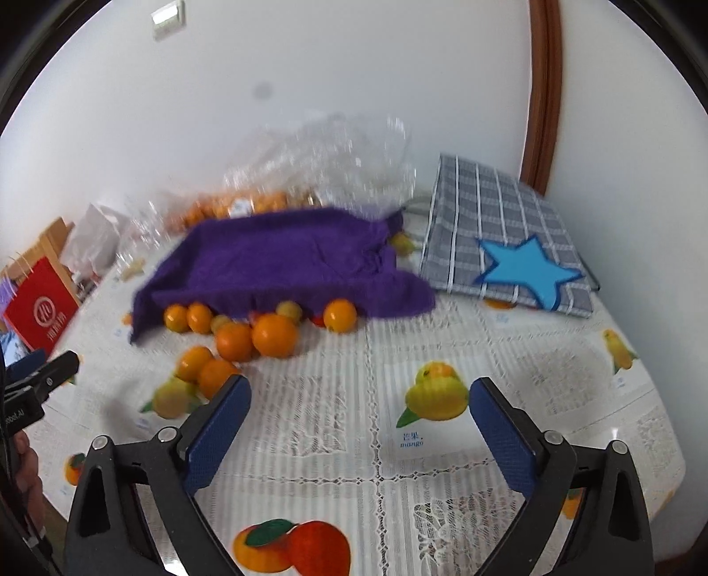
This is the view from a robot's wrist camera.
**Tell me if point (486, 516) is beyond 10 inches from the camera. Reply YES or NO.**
NO

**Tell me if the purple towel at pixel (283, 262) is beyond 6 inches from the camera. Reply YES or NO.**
YES

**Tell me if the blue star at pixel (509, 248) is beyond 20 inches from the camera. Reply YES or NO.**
NO

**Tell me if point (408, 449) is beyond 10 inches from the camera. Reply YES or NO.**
NO

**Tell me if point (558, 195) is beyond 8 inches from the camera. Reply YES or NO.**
YES

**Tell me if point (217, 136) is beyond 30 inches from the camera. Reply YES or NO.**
NO

